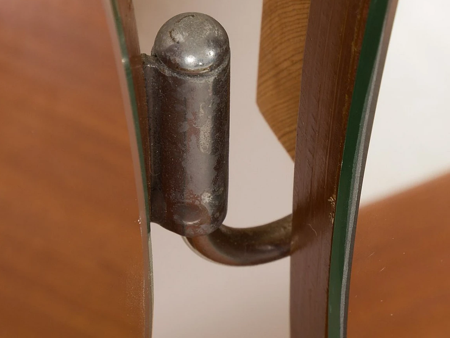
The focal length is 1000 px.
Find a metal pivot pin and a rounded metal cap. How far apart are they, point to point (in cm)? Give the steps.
Metal pivot pin: at (198, 144), depth ≈ 17.2 cm
Rounded metal cap: at (191, 43), depth ≈ 16.5 cm
Gap in the image plane ≈ 1.7 cm
Depth gap = 17.2 - 16.5 = 0.7 cm
Total distance = sqrt(gap in the image plane^2 + depth gap^2) = sqrt(1.7^2 + 0.7^2) = 1.8 cm
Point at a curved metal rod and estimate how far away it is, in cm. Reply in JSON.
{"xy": [245, 243], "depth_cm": 21.3}
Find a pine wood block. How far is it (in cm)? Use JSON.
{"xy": [289, 0], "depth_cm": 21.7}
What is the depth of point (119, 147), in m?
0.16
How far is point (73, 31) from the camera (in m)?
0.16
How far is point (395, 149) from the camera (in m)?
0.17
